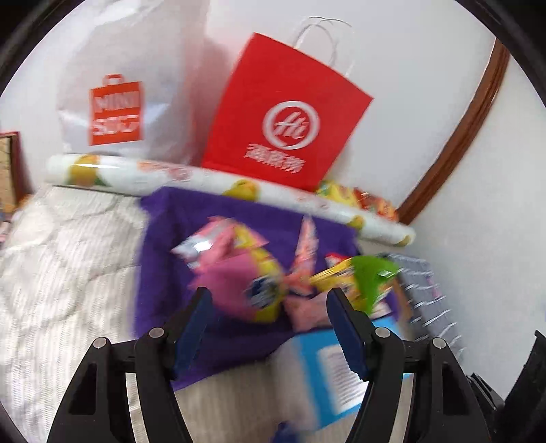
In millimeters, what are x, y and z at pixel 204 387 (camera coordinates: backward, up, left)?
(-145, -135, 58)

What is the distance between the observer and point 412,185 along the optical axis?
60.6cm

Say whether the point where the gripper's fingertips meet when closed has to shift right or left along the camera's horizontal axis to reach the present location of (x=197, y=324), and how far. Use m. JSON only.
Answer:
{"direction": "left", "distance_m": 0.033}

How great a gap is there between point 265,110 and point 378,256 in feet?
1.232

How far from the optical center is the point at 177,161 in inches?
11.82

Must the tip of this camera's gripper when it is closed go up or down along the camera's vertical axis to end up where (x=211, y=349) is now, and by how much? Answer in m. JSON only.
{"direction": "down", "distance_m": 0.056}

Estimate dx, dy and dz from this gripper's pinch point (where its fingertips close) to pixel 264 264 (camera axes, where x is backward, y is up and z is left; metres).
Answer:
(-0.050, 0.011, 0.004)

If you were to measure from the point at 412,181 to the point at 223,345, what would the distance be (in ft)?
2.456

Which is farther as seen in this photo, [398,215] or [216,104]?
[398,215]

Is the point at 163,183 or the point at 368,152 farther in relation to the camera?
the point at 368,152

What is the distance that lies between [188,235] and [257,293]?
132mm

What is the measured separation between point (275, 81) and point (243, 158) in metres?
0.139

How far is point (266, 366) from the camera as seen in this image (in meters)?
0.184

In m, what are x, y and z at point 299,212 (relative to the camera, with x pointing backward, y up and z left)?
(-0.350, 0.041, -0.051)

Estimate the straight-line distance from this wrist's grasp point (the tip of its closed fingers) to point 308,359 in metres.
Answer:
0.074

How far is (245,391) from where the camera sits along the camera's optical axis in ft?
0.516

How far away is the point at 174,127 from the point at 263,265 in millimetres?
235

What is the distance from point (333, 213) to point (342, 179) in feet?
0.702

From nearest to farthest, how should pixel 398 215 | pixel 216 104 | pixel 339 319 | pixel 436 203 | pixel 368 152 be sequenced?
pixel 339 319, pixel 216 104, pixel 368 152, pixel 436 203, pixel 398 215

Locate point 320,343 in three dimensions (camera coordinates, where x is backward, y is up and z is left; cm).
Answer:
(-16.3, -9.4, -4.5)

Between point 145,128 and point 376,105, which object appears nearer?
point 145,128

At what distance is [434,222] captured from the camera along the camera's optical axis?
0.568 metres

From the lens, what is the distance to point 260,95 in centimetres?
25.1

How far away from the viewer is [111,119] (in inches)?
7.49

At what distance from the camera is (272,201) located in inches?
12.79

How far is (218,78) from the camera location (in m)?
0.295

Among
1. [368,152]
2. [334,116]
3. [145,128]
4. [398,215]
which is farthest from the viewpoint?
[398,215]
